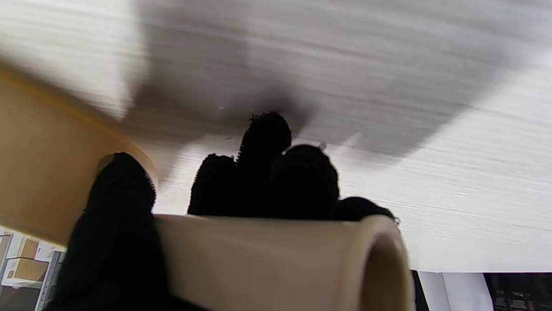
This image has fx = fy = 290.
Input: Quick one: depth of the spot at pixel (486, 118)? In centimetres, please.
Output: 9.0 cm, roughly.
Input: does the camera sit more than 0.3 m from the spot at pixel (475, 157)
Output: no
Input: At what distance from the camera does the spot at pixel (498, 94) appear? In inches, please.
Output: About 3.1 in from the camera.
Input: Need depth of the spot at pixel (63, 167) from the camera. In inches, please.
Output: That's 3.9 in.
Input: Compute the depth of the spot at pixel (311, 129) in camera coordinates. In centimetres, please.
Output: Estimated at 10.7 cm.
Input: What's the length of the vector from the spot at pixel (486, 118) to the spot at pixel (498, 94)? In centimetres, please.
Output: My estimate is 1.2 cm.
